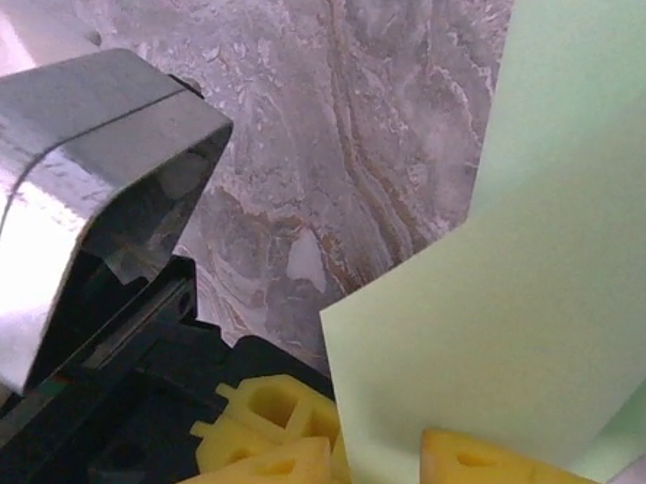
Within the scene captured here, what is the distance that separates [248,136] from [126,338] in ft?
0.319

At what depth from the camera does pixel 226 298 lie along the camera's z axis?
223mm

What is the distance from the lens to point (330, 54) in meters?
0.168

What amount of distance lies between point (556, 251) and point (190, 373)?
82 millimetres

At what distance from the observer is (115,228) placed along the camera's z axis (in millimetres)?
99

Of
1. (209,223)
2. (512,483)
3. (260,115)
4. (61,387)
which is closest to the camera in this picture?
(512,483)

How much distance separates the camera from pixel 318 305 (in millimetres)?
173

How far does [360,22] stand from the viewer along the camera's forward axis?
156 mm

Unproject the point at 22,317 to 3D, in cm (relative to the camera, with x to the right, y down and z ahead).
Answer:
(-4.4, 1.1, 8.7)

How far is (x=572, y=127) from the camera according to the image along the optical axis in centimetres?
9.5

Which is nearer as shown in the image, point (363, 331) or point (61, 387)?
point (363, 331)

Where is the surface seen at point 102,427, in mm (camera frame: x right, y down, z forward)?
(-43, 36, 114)

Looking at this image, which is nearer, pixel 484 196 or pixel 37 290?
pixel 37 290

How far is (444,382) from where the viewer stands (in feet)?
0.284

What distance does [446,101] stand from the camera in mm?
131

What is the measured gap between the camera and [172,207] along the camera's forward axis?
117 mm

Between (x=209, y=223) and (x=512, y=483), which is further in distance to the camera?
(x=209, y=223)

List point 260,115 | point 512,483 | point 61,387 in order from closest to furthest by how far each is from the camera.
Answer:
point 512,483, point 61,387, point 260,115

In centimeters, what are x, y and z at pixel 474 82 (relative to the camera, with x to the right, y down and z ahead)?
(3.4, -3.5, 12.4)

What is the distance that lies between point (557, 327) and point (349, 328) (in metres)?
0.033

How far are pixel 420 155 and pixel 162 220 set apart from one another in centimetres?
6.2
